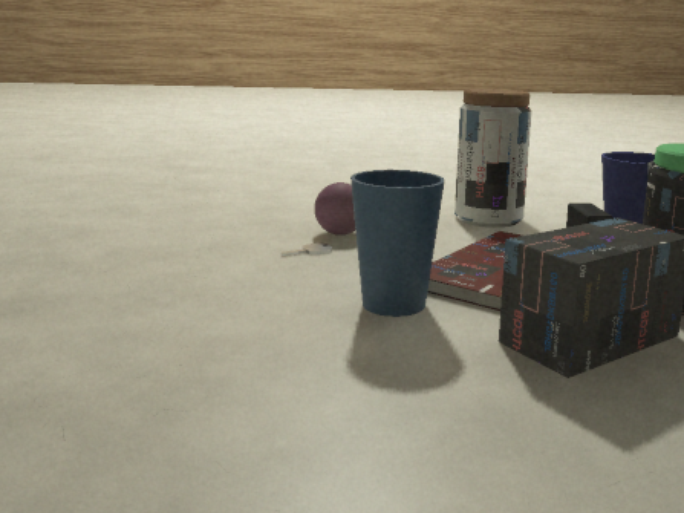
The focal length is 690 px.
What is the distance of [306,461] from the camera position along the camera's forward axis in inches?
14.12

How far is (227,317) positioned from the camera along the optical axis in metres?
0.54

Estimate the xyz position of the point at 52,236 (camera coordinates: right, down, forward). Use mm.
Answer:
(-292, -22, 742)

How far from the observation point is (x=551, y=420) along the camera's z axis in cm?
39.0

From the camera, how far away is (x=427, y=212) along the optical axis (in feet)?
1.67

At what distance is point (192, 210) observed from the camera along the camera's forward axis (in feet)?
2.79

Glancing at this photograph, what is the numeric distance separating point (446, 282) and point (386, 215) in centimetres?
10.2

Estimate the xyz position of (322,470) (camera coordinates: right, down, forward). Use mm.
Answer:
(-9, 105, 351)

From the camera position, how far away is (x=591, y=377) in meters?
0.44

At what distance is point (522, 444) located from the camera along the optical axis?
1.206 feet

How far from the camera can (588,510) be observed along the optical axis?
31.6cm
